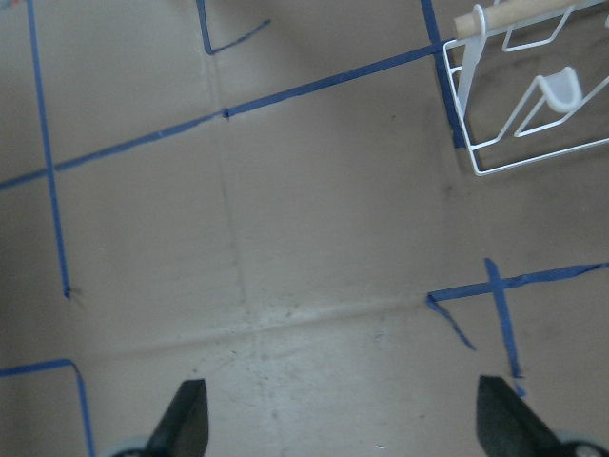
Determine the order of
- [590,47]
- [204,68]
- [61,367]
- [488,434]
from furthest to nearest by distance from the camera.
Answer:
1. [61,367]
2. [204,68]
3. [590,47]
4. [488,434]

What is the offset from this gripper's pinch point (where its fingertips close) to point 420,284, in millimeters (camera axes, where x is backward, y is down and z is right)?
(-273, -3, 99)

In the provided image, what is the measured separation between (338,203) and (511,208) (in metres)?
0.165

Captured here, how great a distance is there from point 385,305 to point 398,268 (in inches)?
1.54

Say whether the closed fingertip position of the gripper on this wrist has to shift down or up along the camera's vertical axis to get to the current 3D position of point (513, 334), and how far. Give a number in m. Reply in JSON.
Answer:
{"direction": "down", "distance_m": 0.040}

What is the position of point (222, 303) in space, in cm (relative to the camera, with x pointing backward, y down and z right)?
(-49.1, 8.3, -9.3)

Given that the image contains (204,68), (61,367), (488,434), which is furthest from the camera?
(61,367)

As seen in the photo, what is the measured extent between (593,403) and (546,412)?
3.9cm

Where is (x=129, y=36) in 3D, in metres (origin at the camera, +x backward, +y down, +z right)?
(-0.543, -0.236, -0.217)

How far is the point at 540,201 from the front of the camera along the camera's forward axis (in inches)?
16.01

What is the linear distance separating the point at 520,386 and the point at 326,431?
0.628ft

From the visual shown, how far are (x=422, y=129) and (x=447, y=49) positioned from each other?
0.269 feet

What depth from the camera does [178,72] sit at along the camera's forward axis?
52.1 cm

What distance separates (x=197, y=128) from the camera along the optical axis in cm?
51.0

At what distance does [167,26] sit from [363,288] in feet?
1.262

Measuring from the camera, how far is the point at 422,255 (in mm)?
434

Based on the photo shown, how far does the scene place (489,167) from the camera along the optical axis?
420 mm

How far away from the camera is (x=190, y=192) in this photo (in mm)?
508

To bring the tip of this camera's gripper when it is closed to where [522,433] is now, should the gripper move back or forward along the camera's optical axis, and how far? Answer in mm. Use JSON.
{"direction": "back", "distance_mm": 47}

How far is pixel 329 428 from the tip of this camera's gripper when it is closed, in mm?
325

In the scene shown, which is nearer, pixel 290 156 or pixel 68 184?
pixel 290 156

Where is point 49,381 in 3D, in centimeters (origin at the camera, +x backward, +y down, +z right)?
(-55.2, 19.1, -32.2)

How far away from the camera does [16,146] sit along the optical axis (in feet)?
1.921

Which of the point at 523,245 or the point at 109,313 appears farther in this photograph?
the point at 109,313

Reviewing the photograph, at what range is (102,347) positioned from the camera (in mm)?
533

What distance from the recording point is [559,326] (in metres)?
0.397

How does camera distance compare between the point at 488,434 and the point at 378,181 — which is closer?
the point at 488,434
